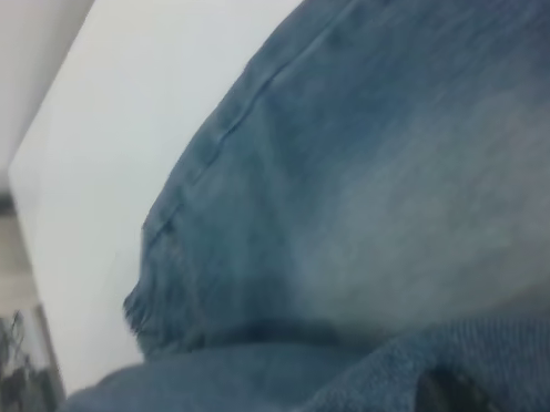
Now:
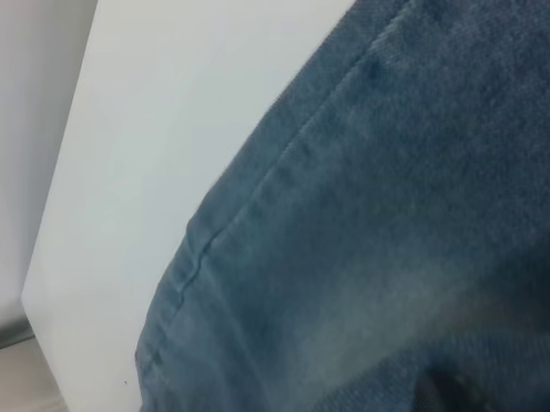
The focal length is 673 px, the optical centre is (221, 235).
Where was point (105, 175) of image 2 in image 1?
[148, 21]
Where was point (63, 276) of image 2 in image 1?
[67, 142]
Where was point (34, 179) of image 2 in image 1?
[58, 33]
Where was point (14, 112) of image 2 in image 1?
out of view
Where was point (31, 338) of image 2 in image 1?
[9, 217]
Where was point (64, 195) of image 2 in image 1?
[91, 49]
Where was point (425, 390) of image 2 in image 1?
on the gripper
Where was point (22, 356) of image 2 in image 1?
out of view
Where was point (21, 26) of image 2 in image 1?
out of view
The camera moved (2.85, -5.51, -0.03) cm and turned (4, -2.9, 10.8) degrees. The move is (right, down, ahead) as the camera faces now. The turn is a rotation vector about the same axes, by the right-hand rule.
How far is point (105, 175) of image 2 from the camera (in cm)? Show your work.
Same point in image 1: (148, 21)
Lens distortion: small
With the camera's turn undone = (148, 21) rotated by (-4, 2.9, -10.8) degrees = (150, 86)
Parallax in y = 86 - 175 = -89 px
Pixels from centre = 86 - 235 = -149 px
Depth = (focal length * move down - pixels from centre * move ahead) / parallax = (673 * (-5.51) - (-149) * (-0.03)) / (-89) = (-3708.23 - 4.47) / (-89) = -3712.7 / (-89) = 41.7 cm
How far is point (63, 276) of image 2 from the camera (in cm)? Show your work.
Same point in image 1: (67, 142)
Lens distortion: small
With the camera's turn undone = (67, 142) rotated by (-4, 2.9, -10.8) degrees = (93, 217)
Parallax in y = 217 - 276 = -59 px
Pixels from centre = 217 - 235 = -18 px
Depth = (focal length * move down - pixels from centre * move ahead) / parallax = (673 * (-5.51) - (-18) * (-0.03)) / (-59) = (-3708.23 - 0.54) / (-59) = -3708.77 / (-59) = 62.9 cm
